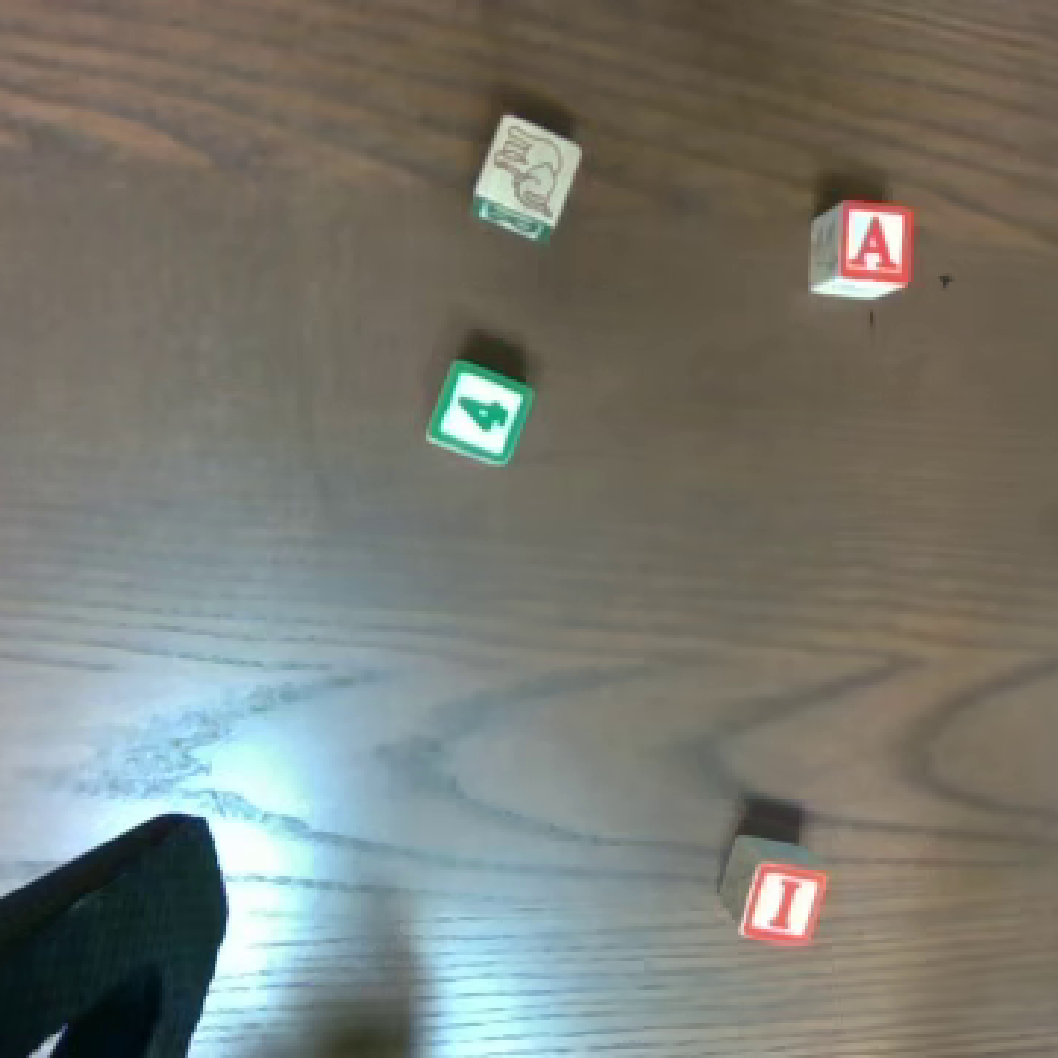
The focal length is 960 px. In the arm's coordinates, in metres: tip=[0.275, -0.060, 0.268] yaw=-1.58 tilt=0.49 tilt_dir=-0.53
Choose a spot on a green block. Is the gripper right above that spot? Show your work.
Green block: pixel (483, 407)
Going straight down, the gripper lands at: (461, 589)
Offset right in the picture ≈ 0.005 m
Offset up in the picture ≈ 0.066 m
Picture right, in the arm's axes = (cos(yaw), sin(yaw)) = (cos(-1.58), sin(-1.58)) = (-0.009, -1.000)
Picture up, in the arm's axes = (-sin(yaw), cos(yaw)) = (1.000, -0.009)
Move = offset right × picture right + offset up × picture up = 0.005 × (-0.009, -1.000) + 0.066 × (1.000, -0.009) = (0.066, -0.006) m
New position = tip + move = (0.275, -0.060) + (0.066, -0.006) = (0.341, -0.066) m
Distance to move = √(0.066² + (-0.006)²) = 0.066 m
Lined up (within 0.02 m)? 0.066 ≥ 0.02, so no
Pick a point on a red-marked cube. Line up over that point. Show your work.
Red-marked cube: pixel (771, 877)
Going straight down, the gripper lands at: (461, 589)
Offset right in the picture ≈ 0.116 m
Offset up in the picture ≈ -0.112 m
Picture right, in the arm's axes = (cos(yaw), sin(yaw)) = (cos(-1.58), sin(-1.58)) = (-0.009, -1.000)
Picture up, in the arm's axes = (-sin(yaw), cos(yaw)) = (1.000, -0.009)
Move = offset right × picture right + offset up × picture up = 0.116 × (-0.009, -1.000) + (-0.112) × (1.000, -0.009) = (-0.113, -0.115) m
New position = tip + move = (0.275, -0.060) + (-0.113, -0.115) = (0.162, -0.175) m
Distance to move = √((-0.113)² + (-0.115)²) = 0.161 m
Lined up before the move (within 0.02 m)? 0.161 ≥ 0.02, so no
